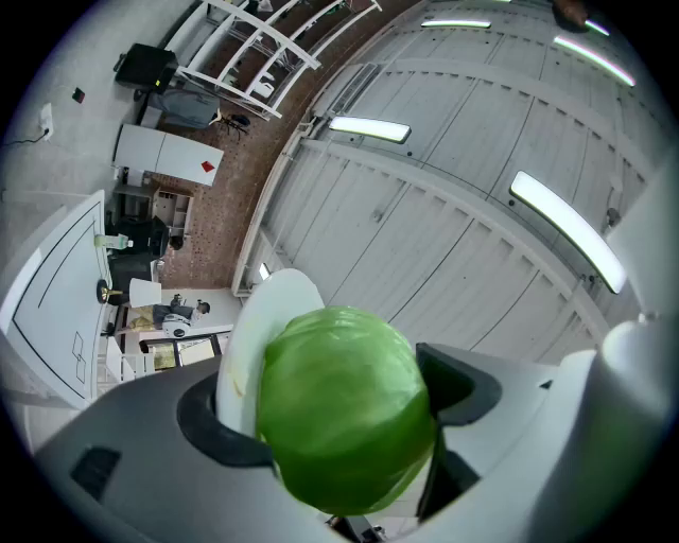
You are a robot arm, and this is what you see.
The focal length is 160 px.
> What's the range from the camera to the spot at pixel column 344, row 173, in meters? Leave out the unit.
2.037
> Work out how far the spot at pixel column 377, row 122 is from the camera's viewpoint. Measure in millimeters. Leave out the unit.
1300
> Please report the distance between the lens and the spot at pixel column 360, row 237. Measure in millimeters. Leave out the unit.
1851
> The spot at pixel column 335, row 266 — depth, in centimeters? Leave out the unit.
206.0
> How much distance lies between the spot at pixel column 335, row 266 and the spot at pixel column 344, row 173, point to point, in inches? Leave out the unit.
51.7
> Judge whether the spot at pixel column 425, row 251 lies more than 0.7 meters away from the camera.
yes
